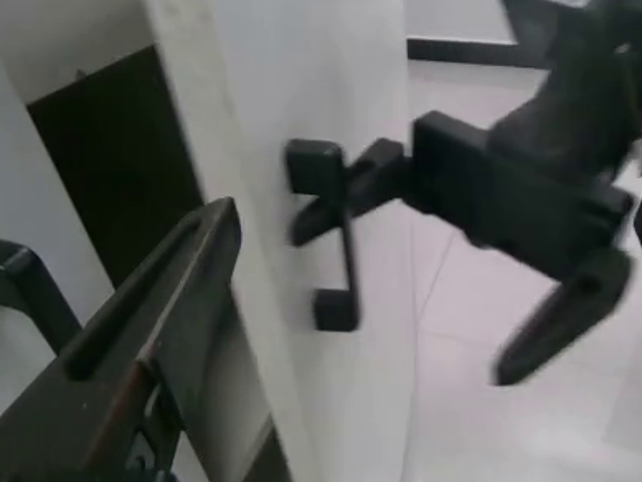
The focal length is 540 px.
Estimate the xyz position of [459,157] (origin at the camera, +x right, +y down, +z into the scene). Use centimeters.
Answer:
(6.0, -3.6, 22.8)

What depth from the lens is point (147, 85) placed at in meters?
0.257

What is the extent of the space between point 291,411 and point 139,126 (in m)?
0.147

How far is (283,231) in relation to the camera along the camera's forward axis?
0.704 feet

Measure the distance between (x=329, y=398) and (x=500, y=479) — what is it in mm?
605

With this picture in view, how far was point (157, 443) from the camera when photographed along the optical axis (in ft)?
0.285

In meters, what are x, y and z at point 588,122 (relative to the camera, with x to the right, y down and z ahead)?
(0.105, -0.047, 0.199)

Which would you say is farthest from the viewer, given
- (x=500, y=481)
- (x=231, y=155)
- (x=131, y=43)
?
(x=500, y=481)

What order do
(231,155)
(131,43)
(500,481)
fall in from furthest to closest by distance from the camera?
(500,481) > (131,43) > (231,155)

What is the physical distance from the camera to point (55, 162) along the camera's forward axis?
0.222 m

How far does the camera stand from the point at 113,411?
7.5 centimetres

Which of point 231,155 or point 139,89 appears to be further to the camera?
point 139,89

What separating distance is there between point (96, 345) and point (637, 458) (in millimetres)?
903

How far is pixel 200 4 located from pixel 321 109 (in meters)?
0.095

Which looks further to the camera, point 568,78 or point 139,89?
point 139,89

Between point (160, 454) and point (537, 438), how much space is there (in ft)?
2.770

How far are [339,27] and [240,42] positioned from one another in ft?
0.340

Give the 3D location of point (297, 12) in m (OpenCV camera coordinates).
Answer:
(-0.009, -0.090, 0.215)

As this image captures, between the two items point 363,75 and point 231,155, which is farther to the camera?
point 363,75

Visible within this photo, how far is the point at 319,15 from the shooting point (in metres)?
0.238

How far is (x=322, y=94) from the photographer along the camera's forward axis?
24.7cm

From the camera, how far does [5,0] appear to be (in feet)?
0.623

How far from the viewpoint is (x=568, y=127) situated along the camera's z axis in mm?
201
